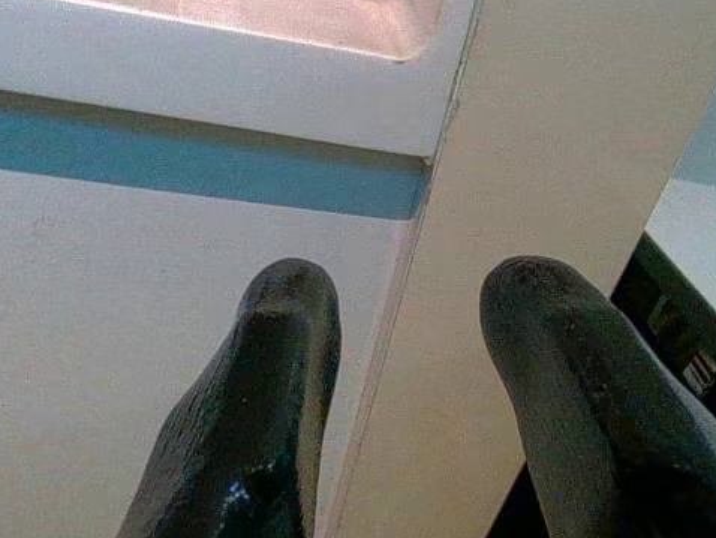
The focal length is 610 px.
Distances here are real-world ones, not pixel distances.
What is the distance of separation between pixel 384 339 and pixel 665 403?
0.235 metres

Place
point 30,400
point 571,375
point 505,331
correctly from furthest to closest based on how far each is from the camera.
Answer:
point 30,400 → point 505,331 → point 571,375

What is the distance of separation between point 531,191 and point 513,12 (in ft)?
0.235

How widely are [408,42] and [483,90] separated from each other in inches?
1.34

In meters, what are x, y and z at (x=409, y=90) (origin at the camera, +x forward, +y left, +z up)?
(0.219, -0.018, 0.065)

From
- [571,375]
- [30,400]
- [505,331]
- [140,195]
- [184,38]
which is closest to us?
[571,375]

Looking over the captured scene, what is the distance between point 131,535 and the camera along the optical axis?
5.9cm

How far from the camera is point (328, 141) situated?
229 mm

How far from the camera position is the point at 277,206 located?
0.850 ft

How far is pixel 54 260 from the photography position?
0.904ft

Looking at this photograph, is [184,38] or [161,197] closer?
[184,38]

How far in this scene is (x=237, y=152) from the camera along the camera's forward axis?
24.4 centimetres

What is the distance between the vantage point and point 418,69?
0.215 metres

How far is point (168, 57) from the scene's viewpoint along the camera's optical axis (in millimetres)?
209

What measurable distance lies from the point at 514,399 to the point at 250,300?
1.75 inches

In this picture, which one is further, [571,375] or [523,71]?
[523,71]

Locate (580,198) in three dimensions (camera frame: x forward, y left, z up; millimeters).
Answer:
(247, -91, 29)

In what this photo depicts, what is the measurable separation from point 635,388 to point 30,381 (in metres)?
0.328

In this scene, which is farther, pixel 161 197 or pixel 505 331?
pixel 161 197

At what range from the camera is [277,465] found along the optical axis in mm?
61

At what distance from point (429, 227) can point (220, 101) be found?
98 millimetres

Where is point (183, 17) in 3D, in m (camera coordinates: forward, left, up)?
(0.206, 0.060, 0.087)

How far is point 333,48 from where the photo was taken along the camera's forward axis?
210 mm
